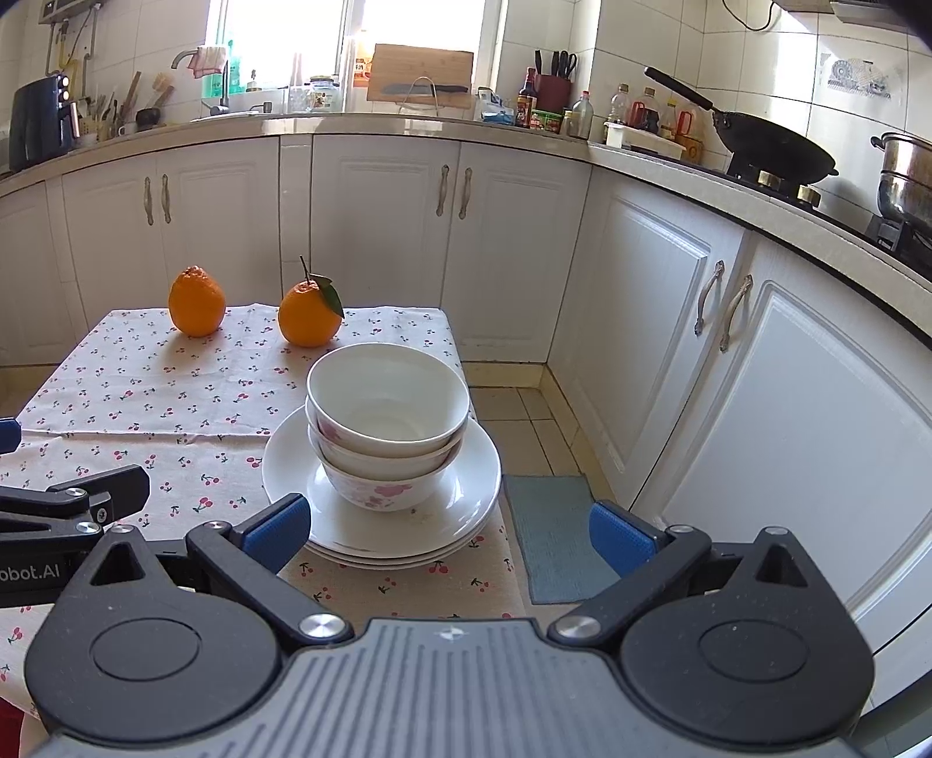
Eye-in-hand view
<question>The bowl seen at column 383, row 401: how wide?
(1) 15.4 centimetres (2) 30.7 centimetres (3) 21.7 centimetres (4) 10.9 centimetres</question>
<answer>4</answer>
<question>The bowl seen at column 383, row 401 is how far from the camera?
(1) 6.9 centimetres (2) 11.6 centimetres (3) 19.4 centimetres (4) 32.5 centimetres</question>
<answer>4</answer>
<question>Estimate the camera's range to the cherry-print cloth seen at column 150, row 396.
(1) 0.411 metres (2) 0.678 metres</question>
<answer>1</answer>
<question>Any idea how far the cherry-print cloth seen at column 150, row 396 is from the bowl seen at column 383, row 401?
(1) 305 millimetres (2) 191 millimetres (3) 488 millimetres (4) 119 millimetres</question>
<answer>1</answer>
